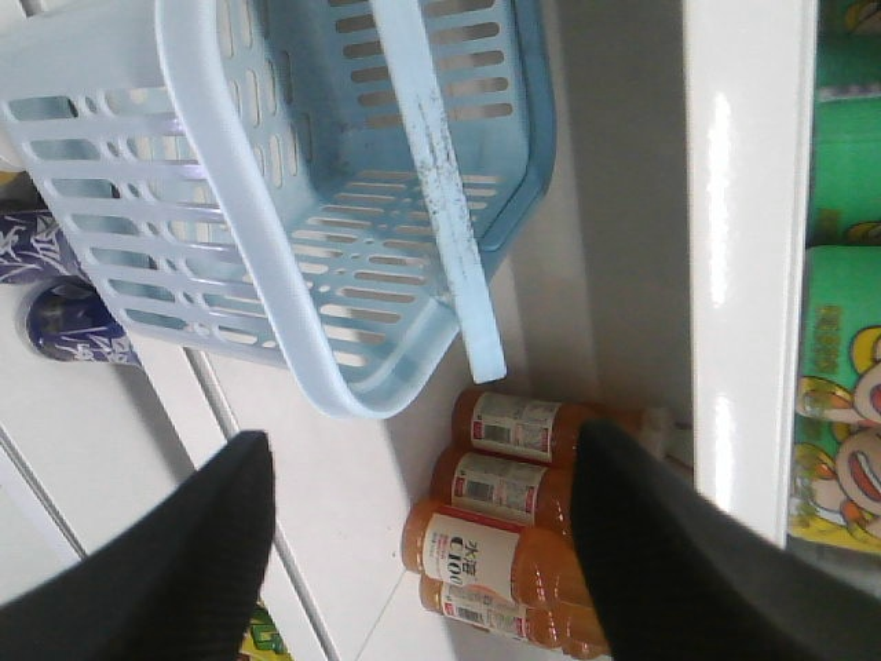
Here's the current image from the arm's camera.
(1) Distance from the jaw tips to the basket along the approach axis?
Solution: 11.3 cm
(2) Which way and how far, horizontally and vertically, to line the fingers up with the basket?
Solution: 5.1 cm to the left, 0.7 cm up
